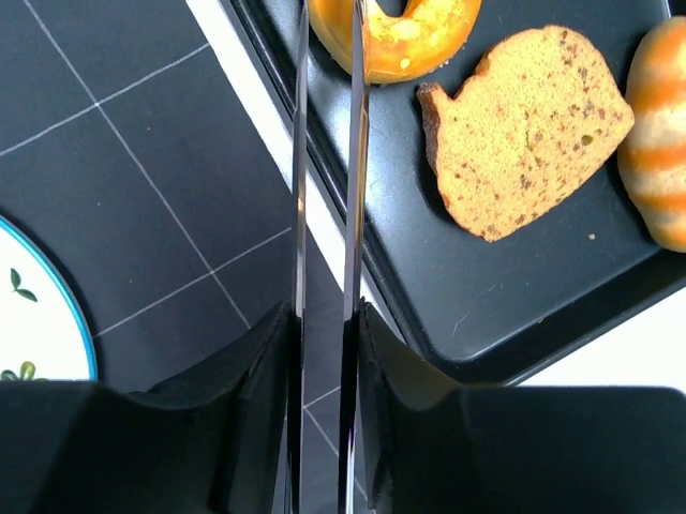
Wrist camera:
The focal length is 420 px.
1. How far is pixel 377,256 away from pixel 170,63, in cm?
I'd say 14.2 centimeters.
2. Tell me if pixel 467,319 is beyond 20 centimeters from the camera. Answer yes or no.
yes
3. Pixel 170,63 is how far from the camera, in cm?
It's 19.8 centimeters away.
